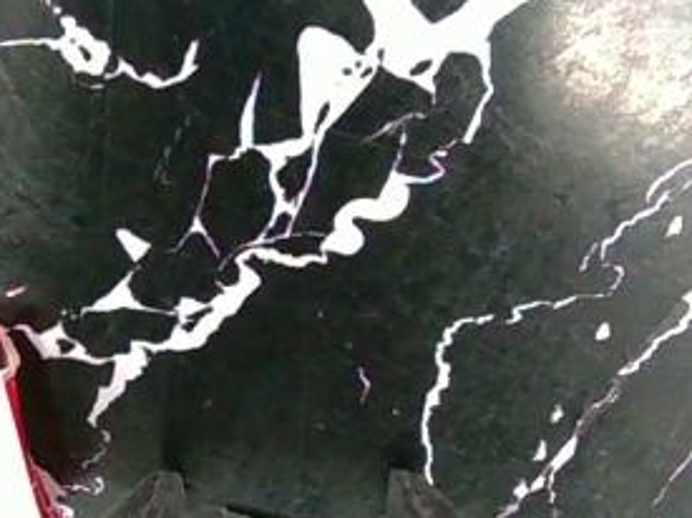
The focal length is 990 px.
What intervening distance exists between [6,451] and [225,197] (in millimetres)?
47

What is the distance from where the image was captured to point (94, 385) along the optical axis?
138 millimetres

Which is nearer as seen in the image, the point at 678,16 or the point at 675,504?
the point at 678,16

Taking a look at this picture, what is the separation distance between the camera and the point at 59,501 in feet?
0.498

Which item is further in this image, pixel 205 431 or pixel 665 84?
pixel 205 431

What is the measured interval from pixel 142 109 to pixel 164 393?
0.043 meters

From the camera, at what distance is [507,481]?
0.481 feet

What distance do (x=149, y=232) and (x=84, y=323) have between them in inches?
0.71

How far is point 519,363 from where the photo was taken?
0.134 metres

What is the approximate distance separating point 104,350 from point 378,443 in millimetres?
42

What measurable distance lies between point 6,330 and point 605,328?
8.0 centimetres

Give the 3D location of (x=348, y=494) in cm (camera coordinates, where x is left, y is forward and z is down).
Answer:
(0.0, 14.9, 3.6)

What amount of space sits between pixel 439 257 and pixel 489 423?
0.096 ft

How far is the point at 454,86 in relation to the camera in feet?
0.369

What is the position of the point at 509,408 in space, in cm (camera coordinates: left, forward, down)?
(-2.3, 13.9, 2.1)

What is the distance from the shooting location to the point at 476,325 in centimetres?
13.1

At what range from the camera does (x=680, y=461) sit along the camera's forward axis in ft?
0.470

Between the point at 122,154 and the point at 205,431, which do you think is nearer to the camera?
the point at 122,154

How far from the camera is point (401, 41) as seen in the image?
4.33 inches

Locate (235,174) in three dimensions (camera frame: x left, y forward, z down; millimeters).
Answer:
(13, 119, -10)

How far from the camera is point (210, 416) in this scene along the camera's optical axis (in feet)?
0.461
